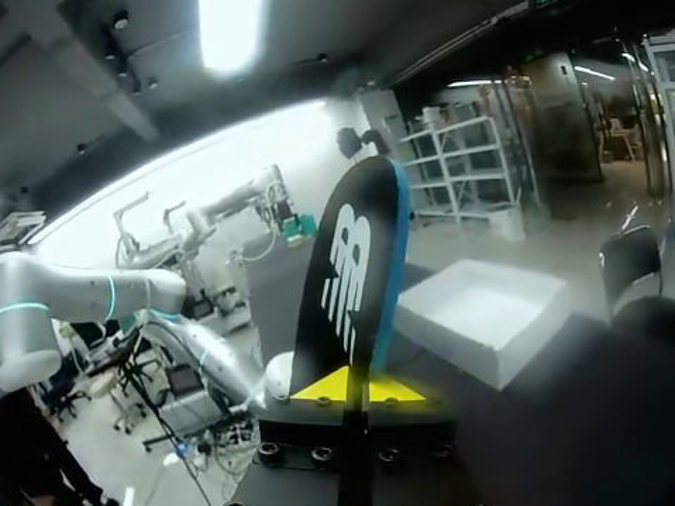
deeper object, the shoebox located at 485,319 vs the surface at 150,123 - The surface at 150,123.
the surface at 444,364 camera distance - 0.6 meters.
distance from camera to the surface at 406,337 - 0.8 meters.
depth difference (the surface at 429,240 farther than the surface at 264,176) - 2.4 meters.
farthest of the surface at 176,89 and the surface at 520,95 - The surface at 176,89.
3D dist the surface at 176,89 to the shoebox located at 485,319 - 4.7 meters.
